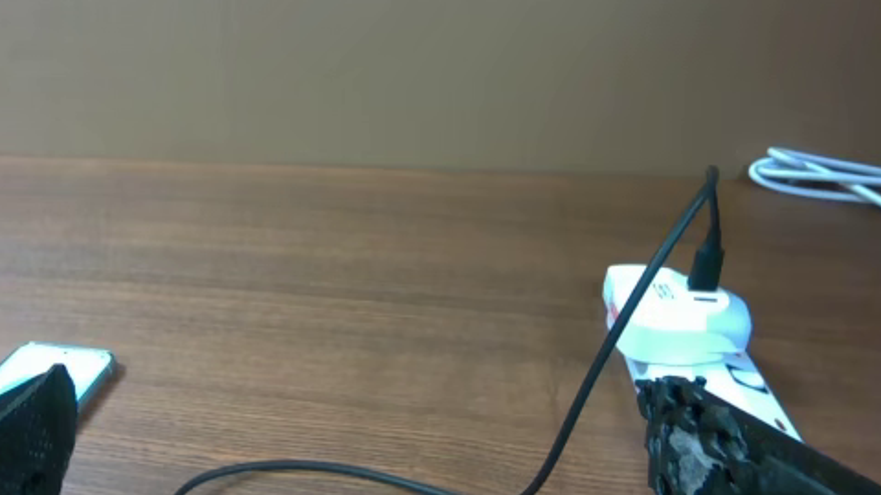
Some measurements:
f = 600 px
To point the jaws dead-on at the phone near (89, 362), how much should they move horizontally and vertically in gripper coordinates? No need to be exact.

17 centimetres left, 18 centimetres down.

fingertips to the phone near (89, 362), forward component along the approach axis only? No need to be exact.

21 centimetres.

